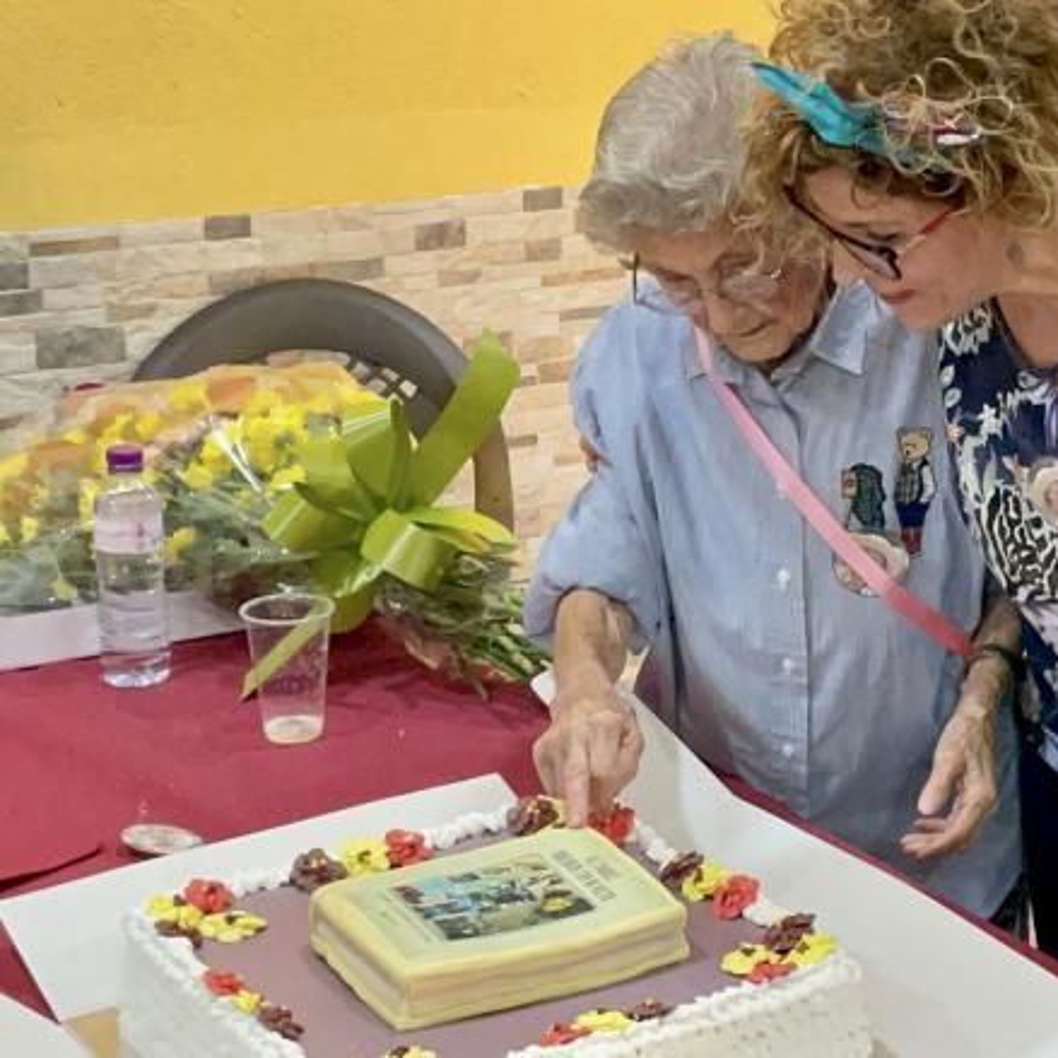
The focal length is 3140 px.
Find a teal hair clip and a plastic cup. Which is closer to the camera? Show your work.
Teal hair clip: pixel (861, 119), depth ≈ 200.6 cm
Plastic cup: pixel (297, 673), depth ≈ 250.9 cm
Depths: 200.6 < 250.9
Closer to the camera: teal hair clip
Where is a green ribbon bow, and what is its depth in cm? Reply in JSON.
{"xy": [386, 502], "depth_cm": 262.1}
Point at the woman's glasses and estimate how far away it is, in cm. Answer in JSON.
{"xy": [876, 251], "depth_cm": 207.7}
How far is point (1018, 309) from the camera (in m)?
2.17
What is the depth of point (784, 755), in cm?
239.5
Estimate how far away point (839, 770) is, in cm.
240.5
